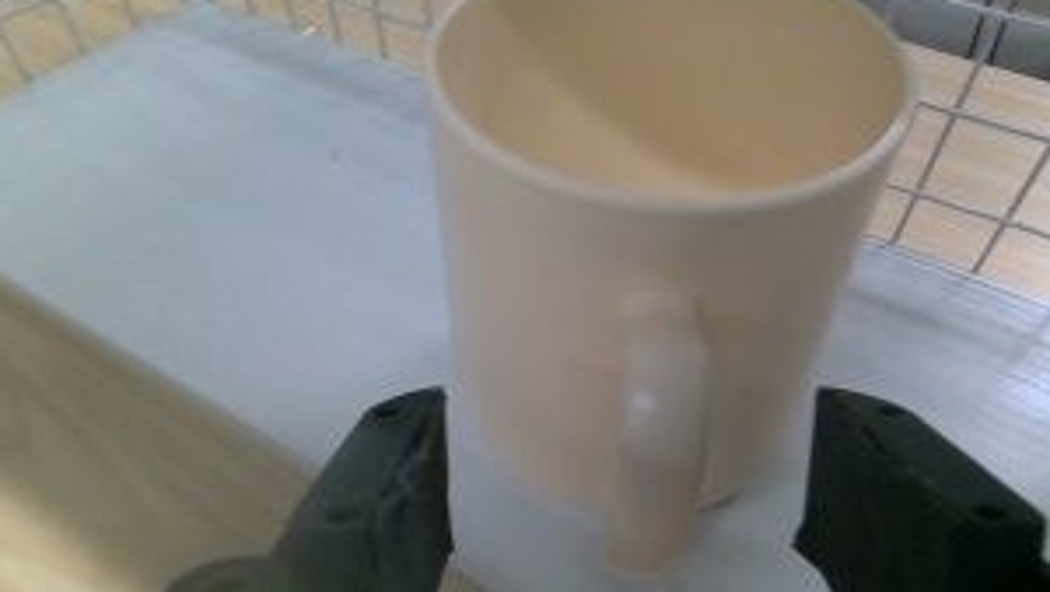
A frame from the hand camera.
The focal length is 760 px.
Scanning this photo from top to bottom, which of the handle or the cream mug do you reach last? the handle
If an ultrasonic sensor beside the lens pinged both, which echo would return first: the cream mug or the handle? the handle
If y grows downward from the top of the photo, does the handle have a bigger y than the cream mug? yes
